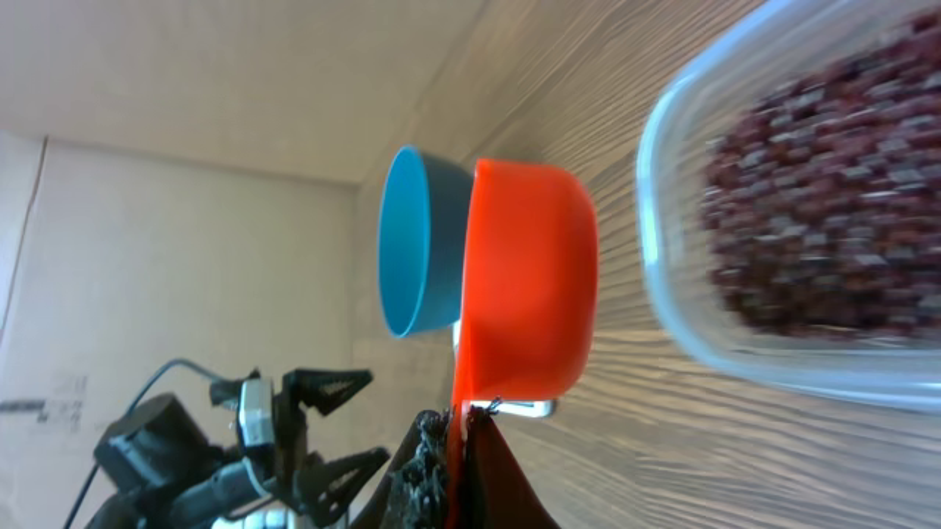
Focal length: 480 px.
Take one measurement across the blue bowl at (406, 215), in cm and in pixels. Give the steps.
True size ≈ 13.9 cm
Edges: (413, 332), (430, 155)
Apparent size = √((430 − 413)² + (332 − 155)²) = 178 px
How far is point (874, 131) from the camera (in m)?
0.145
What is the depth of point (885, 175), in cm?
14.1
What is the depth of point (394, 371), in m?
0.790
